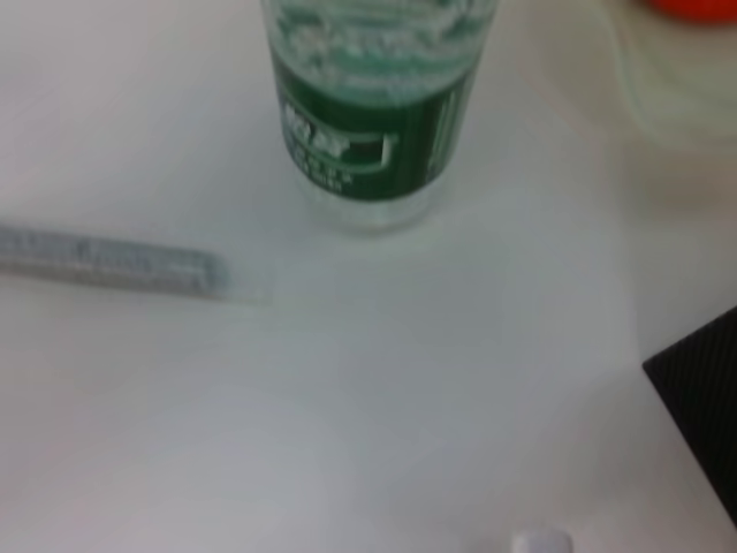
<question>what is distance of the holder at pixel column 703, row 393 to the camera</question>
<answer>Roughly 213 mm.</answer>
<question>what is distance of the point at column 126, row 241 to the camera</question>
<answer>Roughly 235 mm.</answer>
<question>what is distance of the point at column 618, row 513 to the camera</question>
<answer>Roughly 224 mm.</answer>
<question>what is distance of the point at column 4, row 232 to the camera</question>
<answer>Roughly 233 mm.</answer>
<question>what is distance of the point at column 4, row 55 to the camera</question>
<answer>Roughly 269 mm.</answer>
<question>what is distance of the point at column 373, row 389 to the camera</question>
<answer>Roughly 233 mm.</answer>
